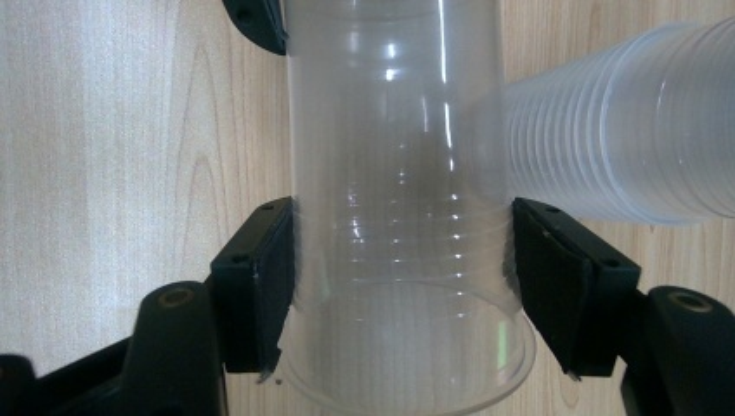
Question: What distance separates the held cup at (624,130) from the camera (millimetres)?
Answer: around 118 mm

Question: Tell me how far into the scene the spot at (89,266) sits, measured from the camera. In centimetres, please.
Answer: around 16.2 cm

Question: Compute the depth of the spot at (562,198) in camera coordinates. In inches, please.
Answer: around 6.0 in

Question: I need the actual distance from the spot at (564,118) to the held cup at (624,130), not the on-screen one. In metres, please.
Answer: around 0.023 m

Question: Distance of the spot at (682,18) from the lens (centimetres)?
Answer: around 24.9 cm

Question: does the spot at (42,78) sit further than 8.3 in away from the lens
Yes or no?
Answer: no

